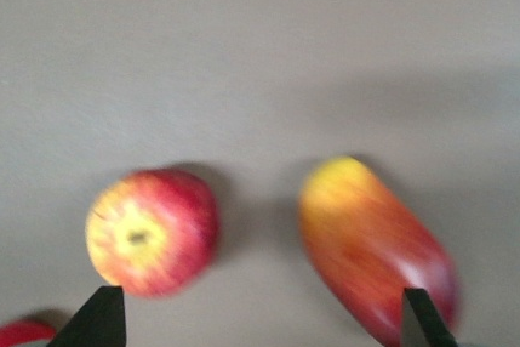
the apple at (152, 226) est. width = 68 mm
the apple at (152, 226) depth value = 242 mm
